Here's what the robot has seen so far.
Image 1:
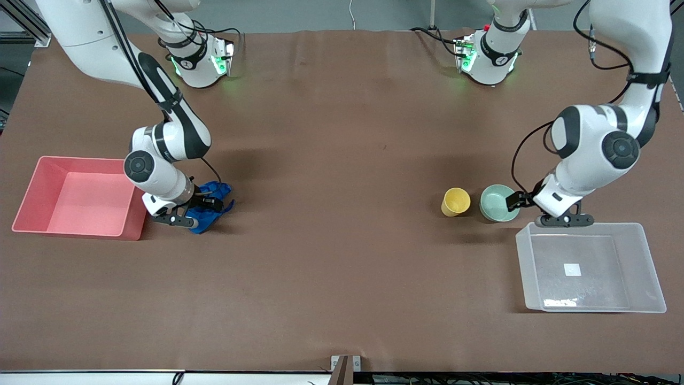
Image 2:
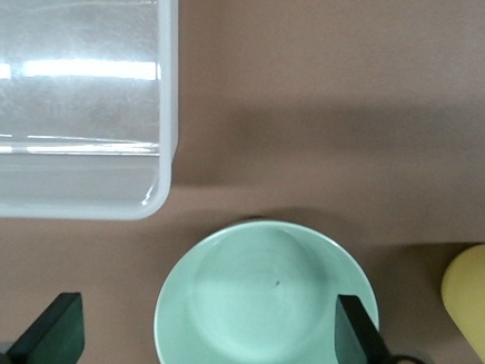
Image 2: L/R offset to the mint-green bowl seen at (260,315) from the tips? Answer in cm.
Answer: Taken left-right from the claw, the mint-green bowl seen at (260,315) is located 2.6cm right.
